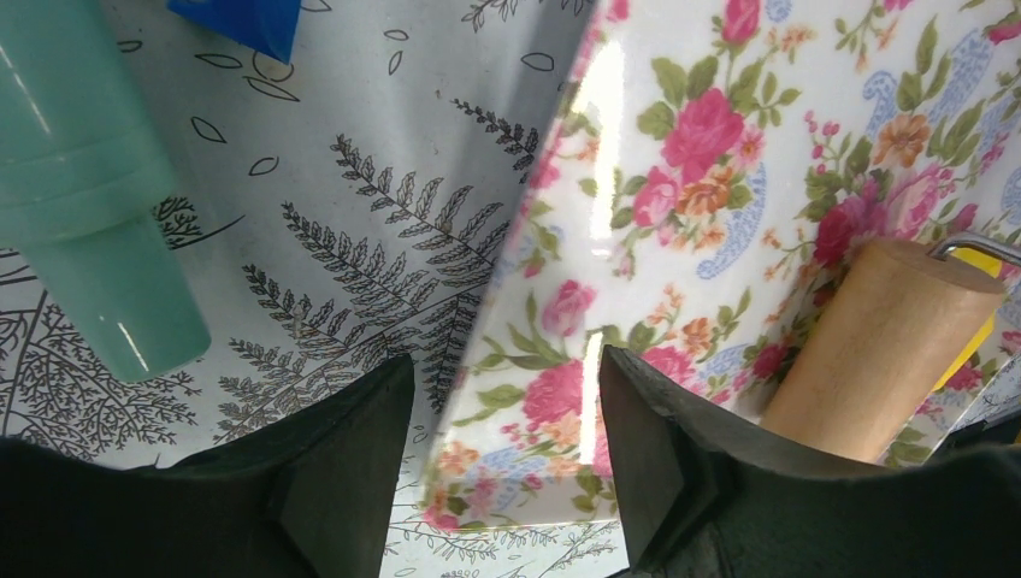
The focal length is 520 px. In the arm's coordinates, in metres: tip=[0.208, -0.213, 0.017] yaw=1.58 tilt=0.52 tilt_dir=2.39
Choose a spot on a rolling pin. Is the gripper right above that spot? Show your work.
Rolling pin: at (916, 300)
Where the gripper would land: (496, 344)
Gap right in the picture ≈ 0.132 m
Gap up in the picture ≈ 0.007 m
Picture right, in the arm's axes = (cos(yaw), sin(yaw)) = (cos(1.58), sin(1.58)) = (-0.009, 1.000)
Picture up, in the arm's axes = (-sin(yaw), cos(yaw)) = (-1.000, -0.009)
Move = gap right × picture right + gap up × picture up = 0.132 × (-0.009, 1.000) + 0.007 × (-1.000, -0.009) = (-0.008, 0.132) m
New position = tip + move = (0.208, -0.213) + (-0.008, 0.132) = (0.200, -0.081) m
Distance to move = √((-0.008)² + 0.132²) = 0.132 m
Lined up (within 0.02 m)? 0.132 ≥ 0.02, so no
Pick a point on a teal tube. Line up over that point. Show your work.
Teal tube: at (87, 171)
Where the gripper would land: (496, 344)
Gap right in the picture ≈ -0.075 m
Gap up in the picture ≈ 0.066 m
Picture right, in the arm's axes = (cos(yaw), sin(yaw)) = (cos(1.58), sin(1.58)) = (-0.009, 1.000)
Picture up, in the arm's axes = (-sin(yaw), cos(yaw)) = (-1.000, -0.009)
Move = gap right × picture right + gap up × picture up = -0.075 × (-0.009, 1.000) + 0.066 × (-1.000, -0.009) = (-0.065, -0.076) m
New position = tip + move = (0.208, -0.213) + (-0.065, -0.076) = (0.143, -0.289) m
Distance to move = √((-0.065)² + (-0.076)²) = 0.100 m
Lined up before the move (within 0.02 m)? 0.100 ≥ 0.02, so no
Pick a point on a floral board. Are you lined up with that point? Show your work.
Floral board: at (782, 129)
Where the gripper would land: (496, 344)
Gap right in the picture ≈ 0.090 m
Gap up in the picture ≈ 0.058 m
Picture right, in the arm's axes = (cos(yaw), sin(yaw)) = (cos(1.58), sin(1.58)) = (-0.009, 1.000)
Picture up, in the arm's axes = (-sin(yaw), cos(yaw)) = (-1.000, -0.009)
Move = gap right × picture right + gap up × picture up = 0.090 × (-0.009, 1.000) + 0.058 × (-1.000, -0.009) = (-0.059, 0.089) m
New position = tip + move = (0.208, -0.213) + (-0.059, 0.089) = (0.149, -0.124) m
Distance to move = √((-0.059)² + 0.089²) = 0.107 m
Lined up (within 0.02 m)? 0.107 ≥ 0.02, so no
